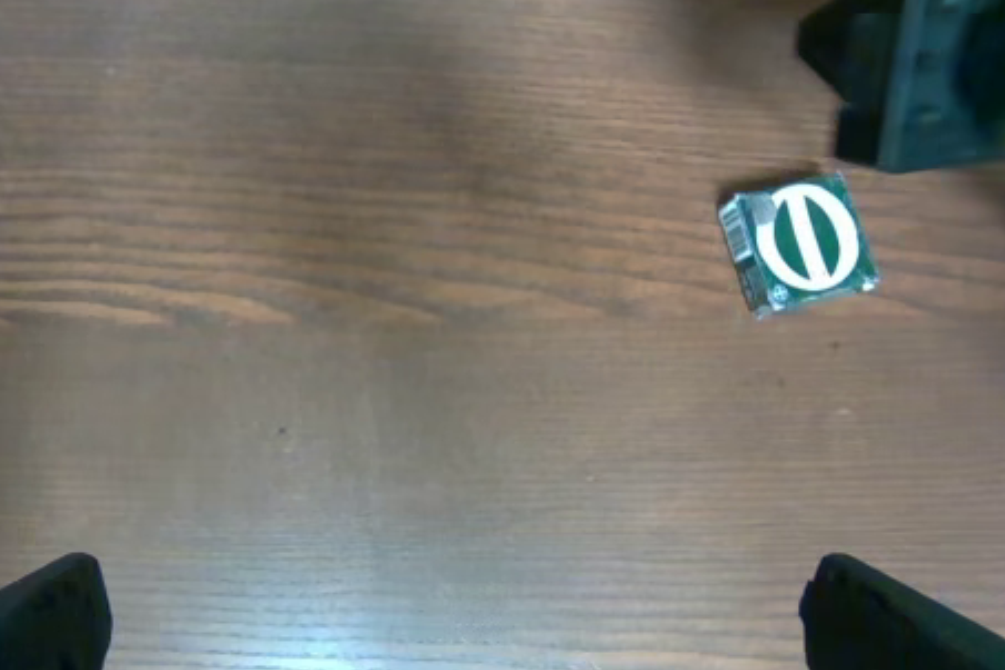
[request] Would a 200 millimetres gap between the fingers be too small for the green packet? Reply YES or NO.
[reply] NO
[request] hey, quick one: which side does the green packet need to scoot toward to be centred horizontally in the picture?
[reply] Left
